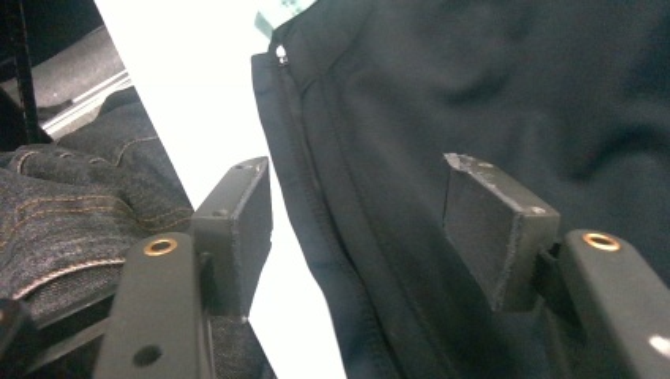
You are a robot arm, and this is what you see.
### Depth of the point at x=199, y=46 minus depth of the black hem seen at x=340, y=261?
about 2.7 inches

### Depth of the point at x=199, y=147 minus depth of the point at x=613, y=199?
about 2.0 inches

### Depth of the point at x=128, y=232 minus depth of the point at x=395, y=204?
about 1.2 inches

